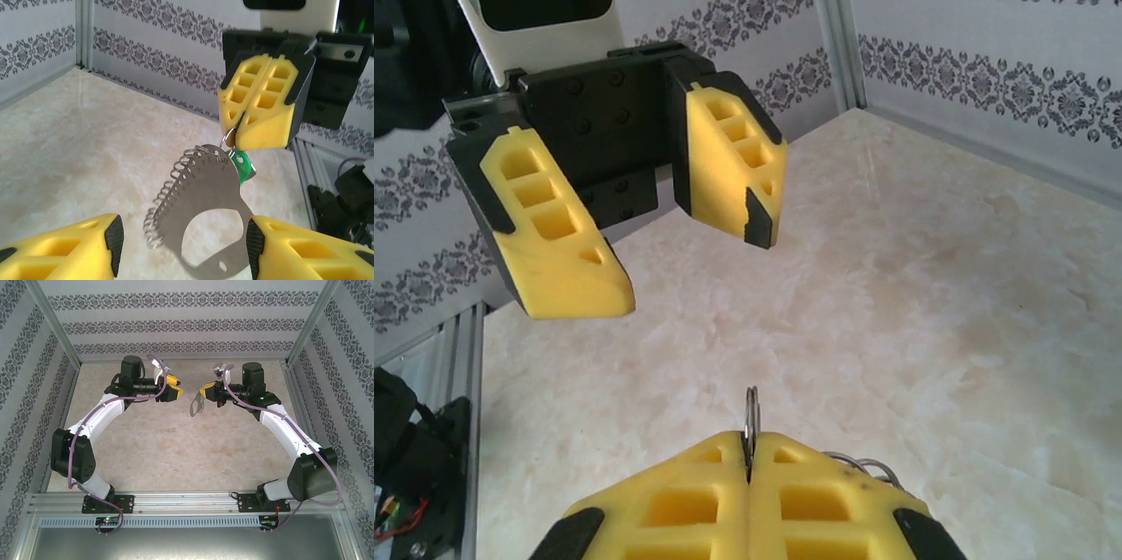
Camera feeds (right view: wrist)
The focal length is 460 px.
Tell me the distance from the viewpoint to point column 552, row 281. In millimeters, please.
129
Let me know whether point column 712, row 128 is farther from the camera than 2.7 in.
Yep.
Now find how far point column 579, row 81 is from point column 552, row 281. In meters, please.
0.080
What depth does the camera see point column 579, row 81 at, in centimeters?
16.3
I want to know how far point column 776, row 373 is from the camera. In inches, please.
17.9
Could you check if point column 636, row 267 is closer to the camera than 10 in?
Nope.
